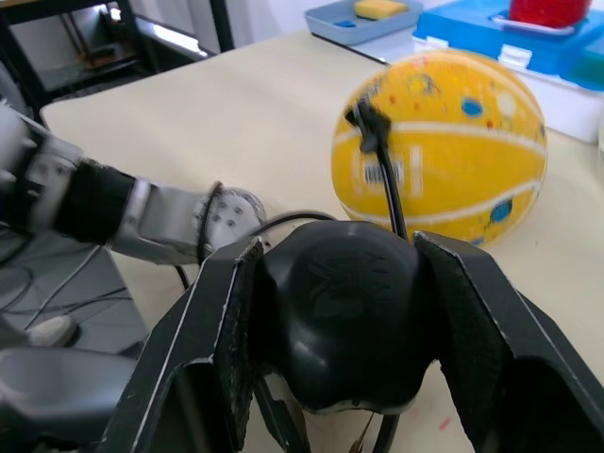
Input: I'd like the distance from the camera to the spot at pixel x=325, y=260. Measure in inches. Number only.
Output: 3.2
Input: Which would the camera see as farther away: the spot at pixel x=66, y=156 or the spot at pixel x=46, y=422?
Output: spot at pixel x=46, y=422
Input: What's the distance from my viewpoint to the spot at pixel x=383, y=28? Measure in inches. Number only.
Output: 29.0
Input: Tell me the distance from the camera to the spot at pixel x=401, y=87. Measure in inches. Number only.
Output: 10.4
